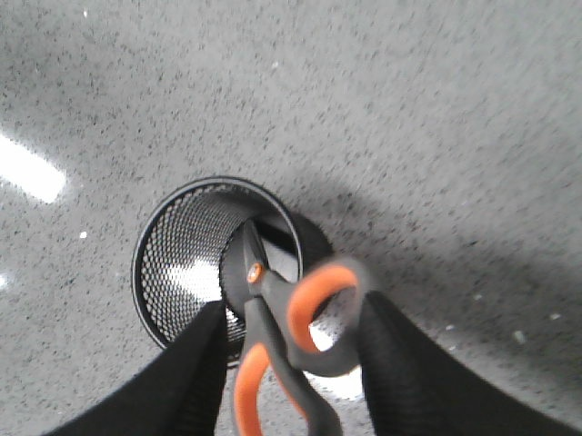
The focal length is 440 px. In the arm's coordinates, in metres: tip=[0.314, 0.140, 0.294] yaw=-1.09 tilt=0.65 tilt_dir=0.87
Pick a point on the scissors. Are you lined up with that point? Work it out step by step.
Scissors: at (282, 308)
Where the gripper would land if it went straight down: (372, 318)
Gap right in the image ≈ -0.016 m
Gap up in the image ≈ 0.006 m
Image right, in the arm's axes = (cos(yaw), sin(yaw)) = (cos(-1.09), sin(-1.09)) = (0.462, -0.887)
Image up, in the arm's axes = (-sin(yaw), cos(yaw)) = (0.887, 0.462)
Move = gap right × image right + gap up × image up = -0.016 × (0.462, -0.887) + 0.006 × (0.887, 0.462) = (-0.002, 0.017) m
New position = tip + move = (0.314, 0.140) + (-0.002, 0.017) = (0.312, 0.157) m
Length of the move = √((-0.002)² + 0.017²) = 0.017 m
Lined up (within 0.02 m)? 0.017 < 0.02, so yes
